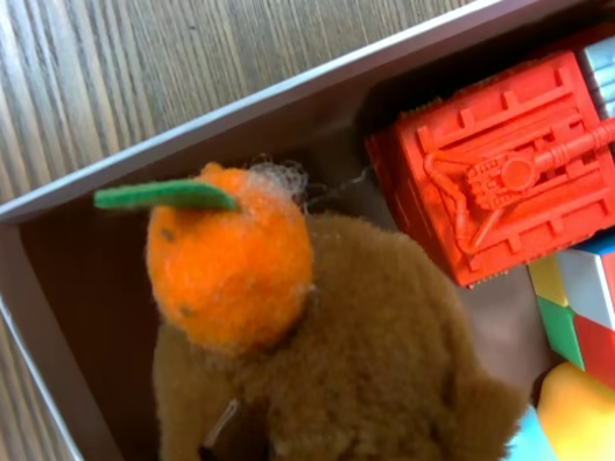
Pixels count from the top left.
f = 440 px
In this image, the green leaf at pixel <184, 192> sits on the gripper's left.
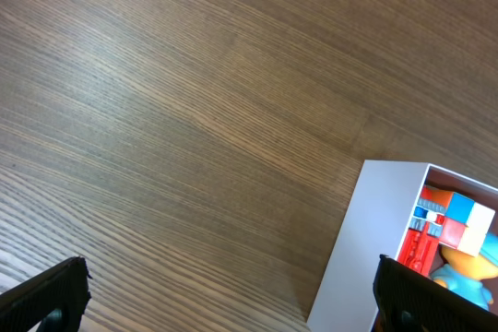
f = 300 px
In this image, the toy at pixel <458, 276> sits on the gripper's right.
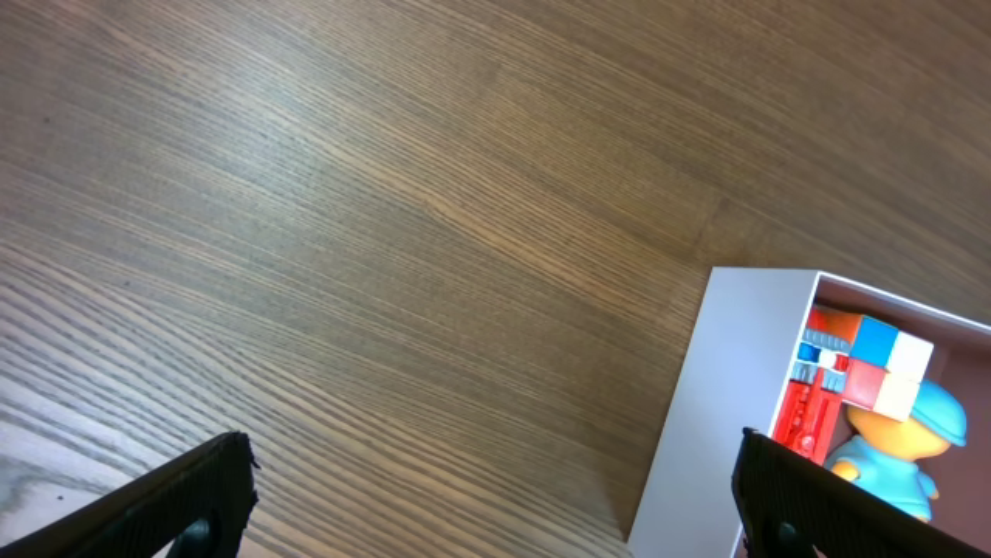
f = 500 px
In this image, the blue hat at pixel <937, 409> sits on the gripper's right.
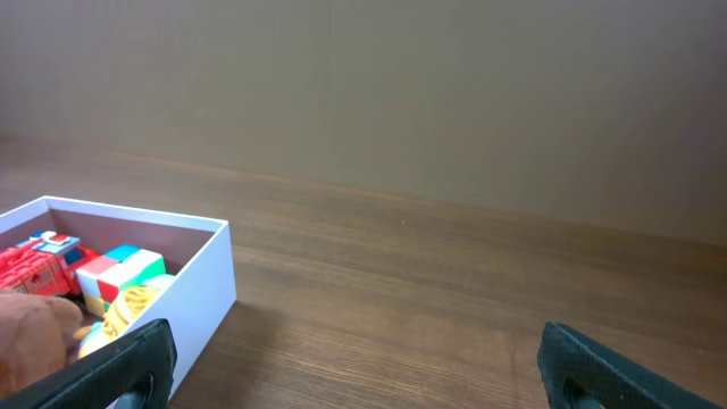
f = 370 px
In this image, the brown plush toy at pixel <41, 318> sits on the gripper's left.
